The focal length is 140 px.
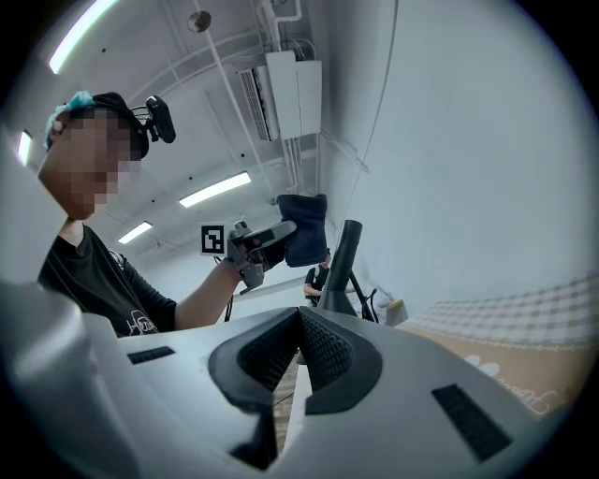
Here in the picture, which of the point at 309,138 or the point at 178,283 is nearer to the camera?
the point at 309,138

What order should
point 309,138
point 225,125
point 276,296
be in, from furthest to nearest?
point 276,296 → point 309,138 → point 225,125

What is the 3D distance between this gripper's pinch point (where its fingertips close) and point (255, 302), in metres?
3.095

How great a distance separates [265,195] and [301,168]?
1.046 m

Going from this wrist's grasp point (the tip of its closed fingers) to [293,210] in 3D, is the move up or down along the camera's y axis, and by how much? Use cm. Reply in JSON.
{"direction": "up", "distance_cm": 10.6}

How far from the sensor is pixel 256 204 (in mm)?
3085

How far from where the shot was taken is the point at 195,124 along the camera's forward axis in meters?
1.422

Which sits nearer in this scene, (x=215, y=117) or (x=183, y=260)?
(x=215, y=117)

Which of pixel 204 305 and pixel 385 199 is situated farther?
pixel 385 199

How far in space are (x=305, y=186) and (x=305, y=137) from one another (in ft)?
3.424

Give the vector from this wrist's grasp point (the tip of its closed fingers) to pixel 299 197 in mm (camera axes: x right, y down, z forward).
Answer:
(10, -130, 162)

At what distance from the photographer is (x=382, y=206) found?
4.170 feet

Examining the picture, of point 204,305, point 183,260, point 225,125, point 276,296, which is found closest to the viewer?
point 204,305

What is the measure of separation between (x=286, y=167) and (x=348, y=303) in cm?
248.1

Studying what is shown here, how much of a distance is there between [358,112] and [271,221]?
268.0cm

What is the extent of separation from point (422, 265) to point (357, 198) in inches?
44.41

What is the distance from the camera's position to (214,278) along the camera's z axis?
273 millimetres

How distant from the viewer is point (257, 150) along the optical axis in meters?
2.086

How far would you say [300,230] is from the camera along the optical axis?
0.282 m

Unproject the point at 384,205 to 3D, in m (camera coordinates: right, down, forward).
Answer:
(0.837, -0.315, 1.238)

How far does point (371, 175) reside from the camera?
4.185 feet

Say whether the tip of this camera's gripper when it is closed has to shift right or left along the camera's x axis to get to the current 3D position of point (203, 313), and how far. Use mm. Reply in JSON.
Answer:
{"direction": "left", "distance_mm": 196}

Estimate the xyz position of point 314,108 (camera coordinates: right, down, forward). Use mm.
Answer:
(175, -1468, 1259)

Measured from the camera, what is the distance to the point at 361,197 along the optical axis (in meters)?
1.604

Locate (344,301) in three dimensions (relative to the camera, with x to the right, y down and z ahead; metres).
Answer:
(0.091, 0.126, 0.254)

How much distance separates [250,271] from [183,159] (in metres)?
2.731

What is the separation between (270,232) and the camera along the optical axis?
26.1 centimetres
